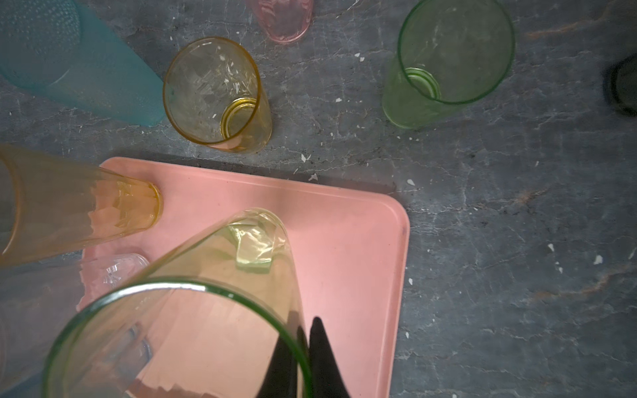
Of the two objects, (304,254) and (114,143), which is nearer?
(304,254)

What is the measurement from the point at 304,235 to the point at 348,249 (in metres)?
0.053

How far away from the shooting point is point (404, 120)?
22.8 centimetres

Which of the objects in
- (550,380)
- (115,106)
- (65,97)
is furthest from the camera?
(550,380)

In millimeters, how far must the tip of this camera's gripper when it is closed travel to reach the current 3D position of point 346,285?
174

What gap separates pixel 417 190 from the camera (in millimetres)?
254

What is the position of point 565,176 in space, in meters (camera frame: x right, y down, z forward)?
(0.282, -0.023, 0.241)

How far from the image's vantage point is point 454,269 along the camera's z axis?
0.249m

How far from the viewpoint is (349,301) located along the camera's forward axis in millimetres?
255

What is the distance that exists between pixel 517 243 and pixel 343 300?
0.658 ft

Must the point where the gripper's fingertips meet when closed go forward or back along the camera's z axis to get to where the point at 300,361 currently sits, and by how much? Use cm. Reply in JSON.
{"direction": "back", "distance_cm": 2.4}

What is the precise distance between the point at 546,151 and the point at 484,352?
0.217 meters

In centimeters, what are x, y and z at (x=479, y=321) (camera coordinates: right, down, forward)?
(19.4, 12.7, 24.6)

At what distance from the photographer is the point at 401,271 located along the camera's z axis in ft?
0.792

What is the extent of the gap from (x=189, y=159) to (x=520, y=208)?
38.6 cm

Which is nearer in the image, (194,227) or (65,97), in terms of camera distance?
(65,97)

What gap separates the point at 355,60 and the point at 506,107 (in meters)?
0.176

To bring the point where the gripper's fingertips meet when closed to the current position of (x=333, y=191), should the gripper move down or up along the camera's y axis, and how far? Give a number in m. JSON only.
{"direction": "up", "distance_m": 0.059}

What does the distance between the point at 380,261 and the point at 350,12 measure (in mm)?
276

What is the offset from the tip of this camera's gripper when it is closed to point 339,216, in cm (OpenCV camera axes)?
(4.1, -3.2, 16.3)

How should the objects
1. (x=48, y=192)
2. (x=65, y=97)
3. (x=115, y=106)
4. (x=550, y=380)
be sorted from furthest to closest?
1. (x=550, y=380)
2. (x=115, y=106)
3. (x=65, y=97)
4. (x=48, y=192)

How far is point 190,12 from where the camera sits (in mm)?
282

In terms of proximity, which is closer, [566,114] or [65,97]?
[65,97]

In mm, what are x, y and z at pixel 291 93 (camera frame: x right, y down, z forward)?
(-16, -119, 268)

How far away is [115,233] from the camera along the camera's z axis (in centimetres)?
22.2

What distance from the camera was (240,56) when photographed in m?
0.185

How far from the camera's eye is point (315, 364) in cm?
6.8
